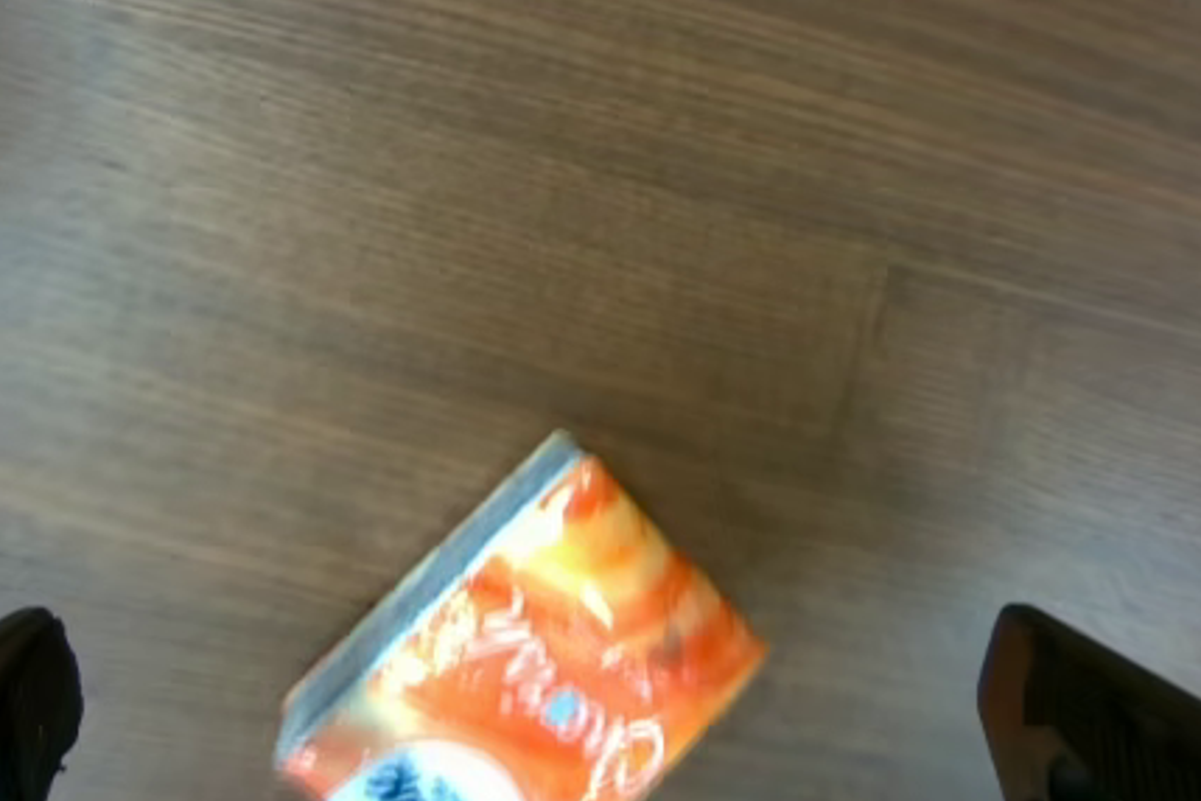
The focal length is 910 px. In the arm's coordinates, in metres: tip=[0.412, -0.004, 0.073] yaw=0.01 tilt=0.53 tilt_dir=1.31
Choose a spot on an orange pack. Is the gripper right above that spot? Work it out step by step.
Orange pack: at (533, 679)
Spot straight below the gripper: (472, 554)
Gap right in the picture ~ 0.011 m
Gap up in the picture ~ -0.020 m
Picture right, in the arm's axes = (cos(yaw), sin(yaw)) = (cos(0.01), sin(0.01)) = (1.000, 0.010)
Picture up, in the arm's axes = (-sin(yaw), cos(yaw)) = (-0.010, 1.000)
Move = gap right * picture right + gap up * picture up = 0.011 * (1.000, 0.010) + (-0.020) * (-0.010, 1.000) = (0.011, -0.020) m
New position = tip + move = (0.412, -0.004) + (0.011, -0.020) = (0.423, -0.024) m
Length of the move = sqrt(0.011**2 + (-0.020)**2) = 0.023 m
Lined up (within 0.02 m)? 0.023 >= 0.02, so no
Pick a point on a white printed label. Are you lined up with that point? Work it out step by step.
White printed label: at (432, 793)
Spot straight below the gripper: (472, 554)
Gap right in the picture ~ -0.005 m
Gap up in the picture ~ -0.038 m
Picture right, in the arm's axes = (cos(yaw), sin(yaw)) = (cos(0.01), sin(0.01)) = (1.000, 0.010)
Picture up, in the arm's axes = (-sin(yaw), cos(yaw)) = (-0.010, 1.000)
Move = gap right * picture right + gap up * picture up = -0.005 * (1.000, 0.010) + (-0.038) * (-0.010, 1.000) = (-0.005, -0.038) m
New position = tip + move = (0.412, -0.004) + (-0.005, -0.038) = (0.407, -0.042) m
Length of the move = sqrt((-0.005)**2 + (-0.038)**2) = 0.038 m
Lined up (within 0.02 m)? 0.038 >= 0.02, so no
